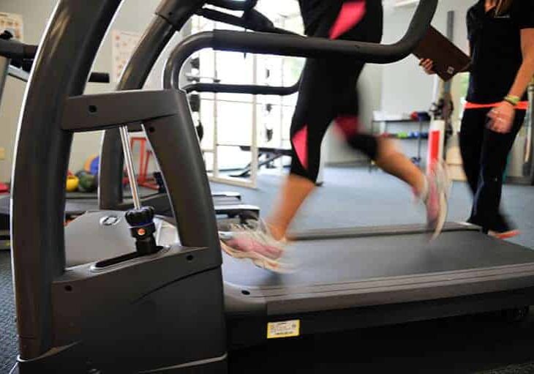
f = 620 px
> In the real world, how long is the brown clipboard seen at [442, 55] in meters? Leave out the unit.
0.31
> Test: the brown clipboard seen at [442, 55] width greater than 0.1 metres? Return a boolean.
True
